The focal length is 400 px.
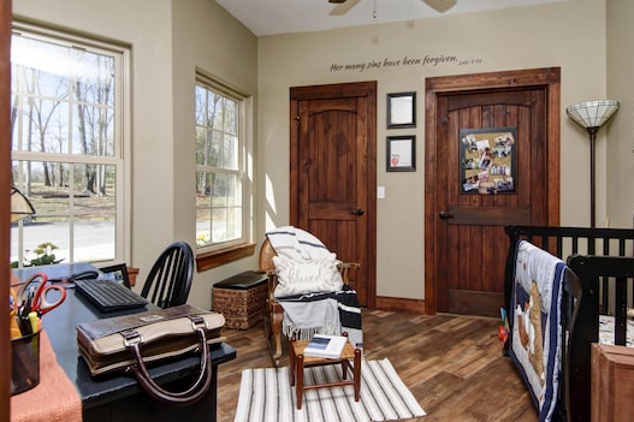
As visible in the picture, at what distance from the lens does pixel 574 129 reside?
10.4 feet

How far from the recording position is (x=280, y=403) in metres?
2.12

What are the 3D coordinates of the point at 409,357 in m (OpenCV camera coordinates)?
(0.63, 1.00, 2.69)

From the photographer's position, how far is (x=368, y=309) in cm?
380

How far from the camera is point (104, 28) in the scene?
2.63 metres

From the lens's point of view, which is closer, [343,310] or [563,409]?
[563,409]

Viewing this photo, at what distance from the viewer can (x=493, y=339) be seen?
9.82 ft

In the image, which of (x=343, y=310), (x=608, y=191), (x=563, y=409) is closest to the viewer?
(x=563, y=409)

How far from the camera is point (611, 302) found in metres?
2.84

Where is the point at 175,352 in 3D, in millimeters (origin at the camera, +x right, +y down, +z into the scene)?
(-327, 329, 955)

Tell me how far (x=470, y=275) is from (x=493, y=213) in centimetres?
62

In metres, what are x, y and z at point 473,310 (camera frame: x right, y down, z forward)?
(1.45, 0.92, 3.60)

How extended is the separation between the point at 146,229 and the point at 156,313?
77.3 inches

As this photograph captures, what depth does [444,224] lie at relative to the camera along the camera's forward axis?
3641 mm

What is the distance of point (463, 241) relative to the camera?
3.61 m

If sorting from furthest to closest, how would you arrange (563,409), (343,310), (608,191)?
(608,191), (343,310), (563,409)

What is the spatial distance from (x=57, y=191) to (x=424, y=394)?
2.52 meters

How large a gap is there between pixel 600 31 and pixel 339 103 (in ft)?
7.54

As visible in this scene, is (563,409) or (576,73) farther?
(576,73)

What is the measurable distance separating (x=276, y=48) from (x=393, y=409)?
347cm

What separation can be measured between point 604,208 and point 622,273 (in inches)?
83.8

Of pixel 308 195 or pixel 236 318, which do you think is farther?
pixel 308 195

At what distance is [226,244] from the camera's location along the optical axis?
3.80 meters
